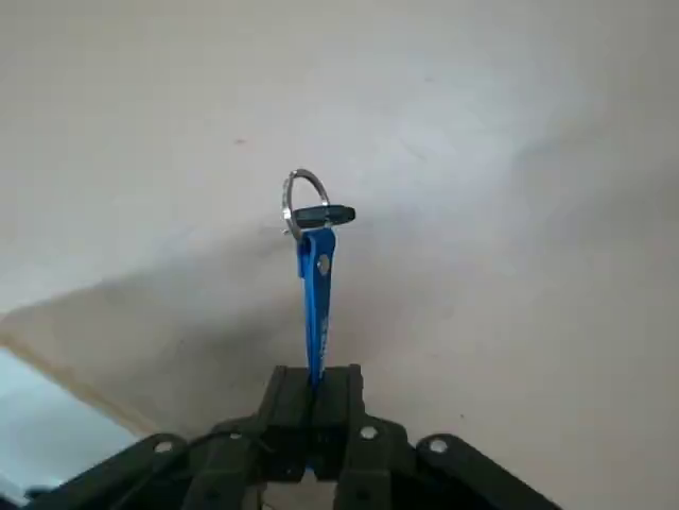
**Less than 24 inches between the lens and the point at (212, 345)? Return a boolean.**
true

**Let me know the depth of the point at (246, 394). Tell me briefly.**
Somewhere near 15.3 inches.

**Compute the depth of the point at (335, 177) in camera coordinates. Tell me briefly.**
It's roughly 14.1 inches from the lens.

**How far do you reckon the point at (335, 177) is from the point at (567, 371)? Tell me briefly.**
approx 10.8 inches

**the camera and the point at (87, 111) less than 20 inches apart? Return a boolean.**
true

